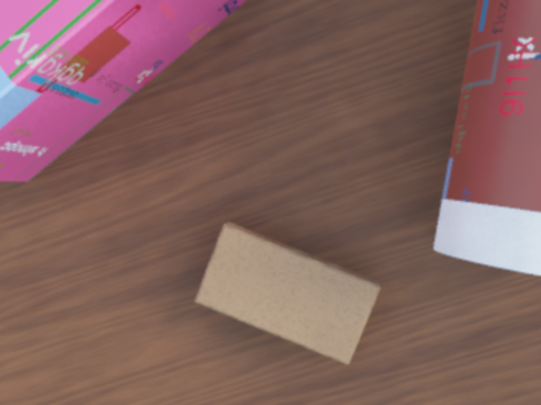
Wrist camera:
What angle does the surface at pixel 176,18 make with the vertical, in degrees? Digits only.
0
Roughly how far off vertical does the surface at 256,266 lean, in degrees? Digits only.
90
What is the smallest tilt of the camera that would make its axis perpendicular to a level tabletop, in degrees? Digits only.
5
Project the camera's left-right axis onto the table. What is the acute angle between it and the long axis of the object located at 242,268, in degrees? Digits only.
21
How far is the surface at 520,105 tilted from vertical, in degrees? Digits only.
50
